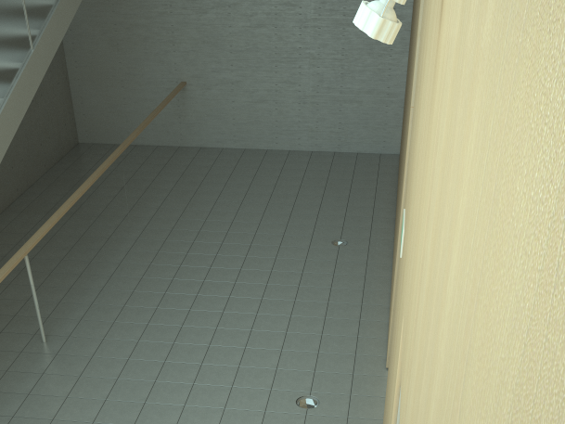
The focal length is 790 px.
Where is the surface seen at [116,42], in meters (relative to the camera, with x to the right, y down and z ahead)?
(-2.26, -2.15, 12.14)

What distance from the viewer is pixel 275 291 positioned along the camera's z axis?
8011mm

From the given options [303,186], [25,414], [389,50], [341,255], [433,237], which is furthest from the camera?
[389,50]

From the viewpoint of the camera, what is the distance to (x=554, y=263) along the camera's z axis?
0.44 meters

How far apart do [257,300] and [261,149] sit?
15.7 feet

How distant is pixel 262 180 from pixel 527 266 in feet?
34.7

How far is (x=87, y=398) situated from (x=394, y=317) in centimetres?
278

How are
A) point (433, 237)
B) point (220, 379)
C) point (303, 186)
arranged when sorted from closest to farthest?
point (433, 237) < point (220, 379) < point (303, 186)

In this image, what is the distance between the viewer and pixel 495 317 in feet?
2.06

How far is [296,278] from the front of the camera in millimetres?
8285

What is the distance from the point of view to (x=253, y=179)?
1113 centimetres

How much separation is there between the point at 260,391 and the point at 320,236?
3.29 meters

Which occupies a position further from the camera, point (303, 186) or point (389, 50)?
point (389, 50)

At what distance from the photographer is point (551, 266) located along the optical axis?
44 centimetres

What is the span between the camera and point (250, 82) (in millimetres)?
12067

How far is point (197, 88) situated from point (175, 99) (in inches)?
13.8

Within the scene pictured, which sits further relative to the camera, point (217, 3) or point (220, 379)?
point (217, 3)

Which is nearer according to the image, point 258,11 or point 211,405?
point 211,405

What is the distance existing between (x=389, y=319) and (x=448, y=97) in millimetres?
5918

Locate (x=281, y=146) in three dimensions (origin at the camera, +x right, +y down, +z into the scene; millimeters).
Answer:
(-15, -868, 12289)

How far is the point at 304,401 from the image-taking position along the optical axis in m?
6.17

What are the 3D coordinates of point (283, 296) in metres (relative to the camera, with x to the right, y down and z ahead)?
(0.01, 0.79, 7.91)

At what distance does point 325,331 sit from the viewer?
724 centimetres
